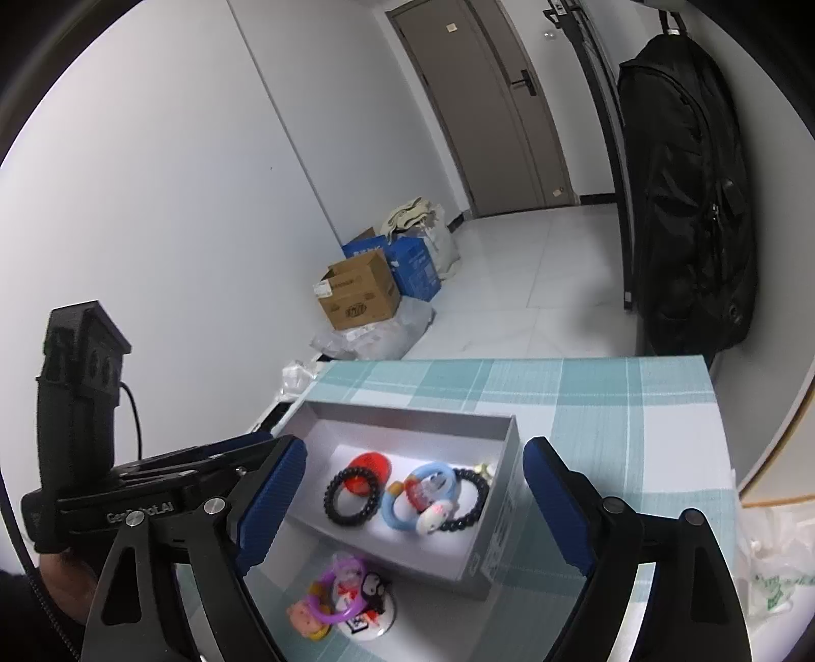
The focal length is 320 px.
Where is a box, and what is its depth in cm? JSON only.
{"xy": [357, 293], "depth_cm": 109.8}
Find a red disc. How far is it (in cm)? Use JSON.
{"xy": [377, 463], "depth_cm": 24.5}
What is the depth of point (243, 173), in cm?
87.8
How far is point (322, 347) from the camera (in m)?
1.181
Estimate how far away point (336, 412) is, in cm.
24.7
